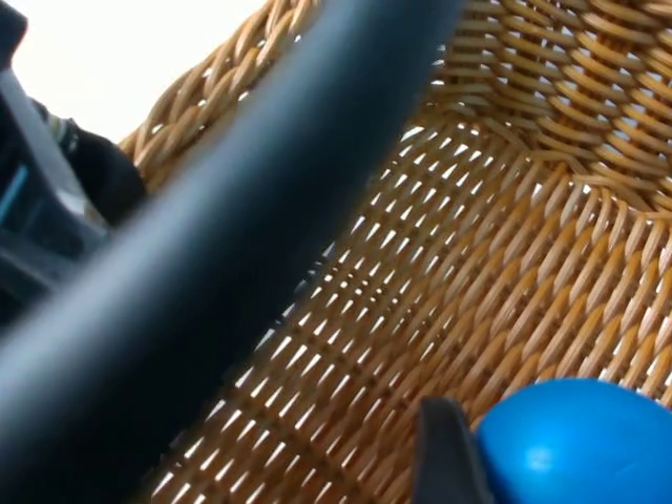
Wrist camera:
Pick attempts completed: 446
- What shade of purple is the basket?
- It's golden brown, not purple.
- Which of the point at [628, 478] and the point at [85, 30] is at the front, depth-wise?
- The point at [628, 478] is nearer the lens.
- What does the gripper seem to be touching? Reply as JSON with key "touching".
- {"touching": "smooth blue rounded object"}
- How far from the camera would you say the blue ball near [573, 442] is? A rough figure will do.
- About 106 mm.
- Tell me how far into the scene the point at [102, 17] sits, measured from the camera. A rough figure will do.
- About 428 mm.
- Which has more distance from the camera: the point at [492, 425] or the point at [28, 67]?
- Farther: the point at [28, 67]
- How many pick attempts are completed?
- 446 pick attempts have been completed.
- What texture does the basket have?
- The basket has a woven wicker texture with small gaps between the strands.
